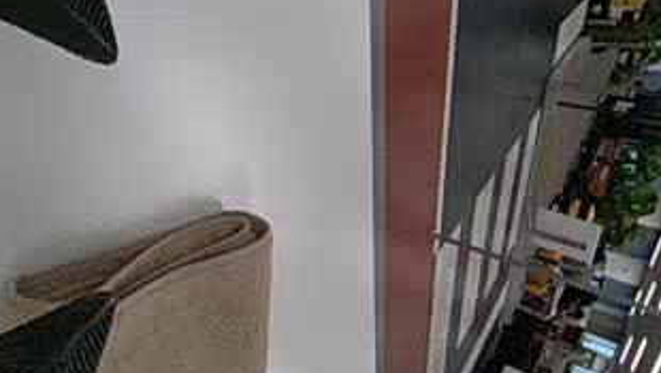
Distance, point column 450, row 295 to point column 137, row 335? Answer in m.
Answer: 4.411 metres
Estimate the distance between the camera and point column 137, row 335. Answer in m.
Answer: 0.291 metres
i need the depth for point column 504, row 118
Answer in m.
Answer: 4.518 metres
Tell me whether point column 180, row 167 is closer to the camera than point column 252, row 150. Return a boolean.
Answer: True
Which is the closer of the two, point column 60, row 107 or point column 450, row 295?
Answer: Point column 60, row 107
How far does point column 523, row 109 lie from the point of view of this shot? Answer in m.
Answer: 5.154 metres
